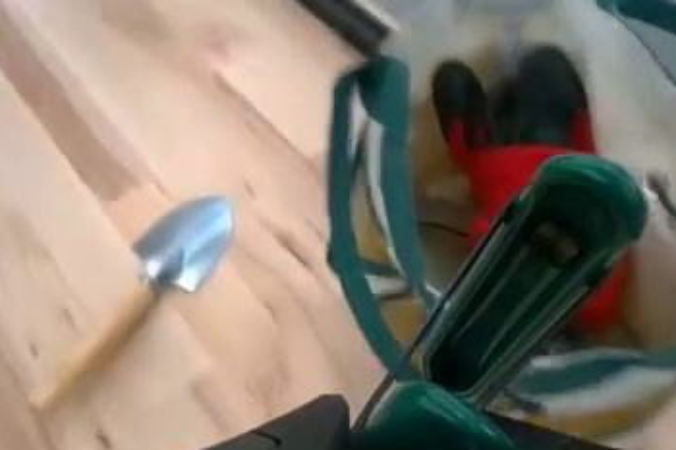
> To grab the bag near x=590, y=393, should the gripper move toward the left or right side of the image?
Right.
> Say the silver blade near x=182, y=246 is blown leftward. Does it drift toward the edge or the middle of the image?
The edge.
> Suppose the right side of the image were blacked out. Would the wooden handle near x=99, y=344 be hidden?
No.
